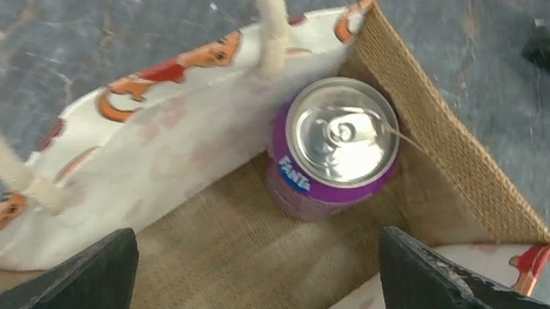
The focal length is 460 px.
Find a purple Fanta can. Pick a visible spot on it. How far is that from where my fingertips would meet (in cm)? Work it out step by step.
Where the fingertips would meet: pixel (254, 234), depth ≈ 14.9 cm
Purple Fanta can: pixel (334, 143), depth ≈ 21.7 cm
Ahead = object depth − fingertip depth = 21.7 − 14.9 = 6.8 cm
Right of the fingertips ≈ 3.6 cm
Down from the fingertips ≈ -3.4 cm
Distance = √(ahead² + right² + down²) = √(6.8² + 3.6² + (-3.4)²) = 8.4 cm
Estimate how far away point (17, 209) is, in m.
0.17
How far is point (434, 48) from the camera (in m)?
0.35
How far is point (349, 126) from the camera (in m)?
0.22
